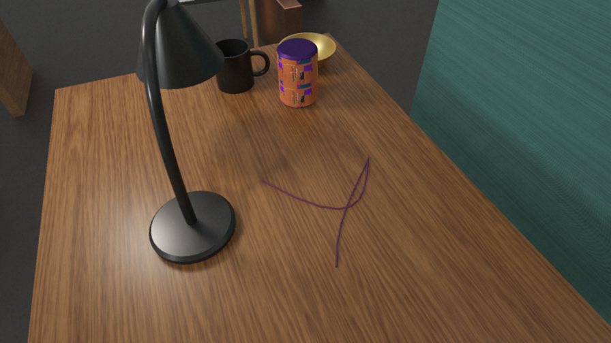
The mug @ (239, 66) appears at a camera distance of 684 mm.
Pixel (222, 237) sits 476 mm from the camera.
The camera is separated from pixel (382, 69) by 2268 mm.
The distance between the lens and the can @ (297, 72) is 629 mm.
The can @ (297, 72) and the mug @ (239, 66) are 129 mm apart.
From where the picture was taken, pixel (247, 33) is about 2608 mm away.
